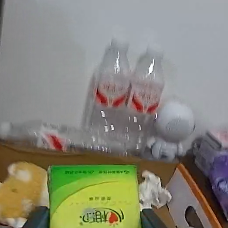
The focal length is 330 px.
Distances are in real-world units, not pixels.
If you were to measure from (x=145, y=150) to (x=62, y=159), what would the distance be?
239mm

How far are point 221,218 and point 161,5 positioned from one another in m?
0.40

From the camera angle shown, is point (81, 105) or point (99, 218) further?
point (81, 105)

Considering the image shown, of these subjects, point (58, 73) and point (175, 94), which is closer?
point (58, 73)

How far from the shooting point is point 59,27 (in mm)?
568

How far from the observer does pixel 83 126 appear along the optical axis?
2.101 feet

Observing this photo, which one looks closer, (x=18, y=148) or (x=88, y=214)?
(x=88, y=214)

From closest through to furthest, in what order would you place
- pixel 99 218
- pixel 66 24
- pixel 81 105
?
1. pixel 99 218
2. pixel 66 24
3. pixel 81 105

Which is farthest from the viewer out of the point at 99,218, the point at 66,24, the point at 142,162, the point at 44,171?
the point at 66,24

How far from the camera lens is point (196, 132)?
721 millimetres

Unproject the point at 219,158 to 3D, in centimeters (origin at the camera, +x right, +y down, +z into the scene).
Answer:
(20.8, 8.5, 61.6)

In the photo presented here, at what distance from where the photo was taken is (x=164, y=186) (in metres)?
0.55

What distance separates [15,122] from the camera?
2.058 ft

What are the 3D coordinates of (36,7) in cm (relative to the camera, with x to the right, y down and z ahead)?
(-13.5, -19.0, 54.5)

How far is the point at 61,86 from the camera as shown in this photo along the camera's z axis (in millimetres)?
617

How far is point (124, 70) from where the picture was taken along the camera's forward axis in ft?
1.92

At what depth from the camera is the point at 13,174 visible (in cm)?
42.2

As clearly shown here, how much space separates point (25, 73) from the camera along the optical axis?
590 mm

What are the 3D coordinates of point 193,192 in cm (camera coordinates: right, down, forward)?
(12.3, 11.7, 47.7)

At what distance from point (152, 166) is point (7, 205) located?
0.25 metres

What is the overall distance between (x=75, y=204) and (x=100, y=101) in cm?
44.4

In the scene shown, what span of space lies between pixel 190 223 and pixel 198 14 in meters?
0.39

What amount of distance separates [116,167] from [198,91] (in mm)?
549
